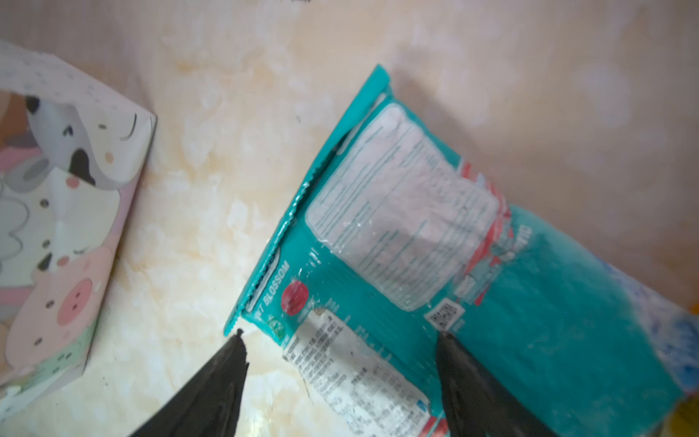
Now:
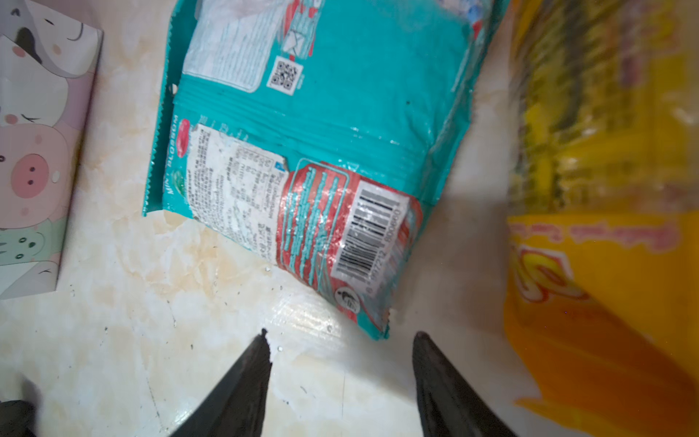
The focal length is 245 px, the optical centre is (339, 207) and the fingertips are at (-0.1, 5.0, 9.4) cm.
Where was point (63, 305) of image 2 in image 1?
[94, 394]
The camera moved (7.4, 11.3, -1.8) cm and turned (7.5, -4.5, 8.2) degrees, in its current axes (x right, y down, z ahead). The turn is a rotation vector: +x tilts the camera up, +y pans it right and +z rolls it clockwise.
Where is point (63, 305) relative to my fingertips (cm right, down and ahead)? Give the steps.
Same point in image 1: (94, 394)
Lens distortion: small
Corrected for the turn = (94, 394) rotated by (-7.5, 4.5, -8.2) degrees = (135, 469)
Parallax in y = 469 - 305 = 164 px
Pixels from centre = 469 - 207 = 262 px
Depth = (focal length × move down - pixels from centre × move ahead) / parallax = (245 × 11.3 - 262 × (-1.8)) / 164 = (2768.5 - (-471.6)) / 164 = 3240.1 / 164 = 19.8 cm
Right of the camera ≈ -22.3 cm
Down from the camera ≈ 7.5 cm
From the fingertips = (right, down, depth) - fingertips = (-22.3, 7.5, 19.8) - (-0.1, 5.0, 9.4) = (-22.2, 2.5, 10.4) cm
Between the fingers? no
